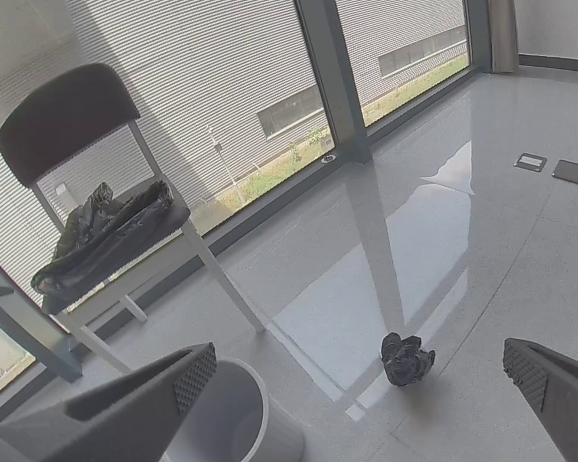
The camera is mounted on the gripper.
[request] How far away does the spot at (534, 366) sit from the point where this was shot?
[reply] 7 centimetres
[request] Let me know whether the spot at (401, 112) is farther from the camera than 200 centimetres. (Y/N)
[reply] N
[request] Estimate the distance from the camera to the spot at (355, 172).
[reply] 134 centimetres
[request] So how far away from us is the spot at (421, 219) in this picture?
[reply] 98 centimetres
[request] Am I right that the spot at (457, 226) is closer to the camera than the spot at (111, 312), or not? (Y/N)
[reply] Y
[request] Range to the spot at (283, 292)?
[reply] 98 centimetres
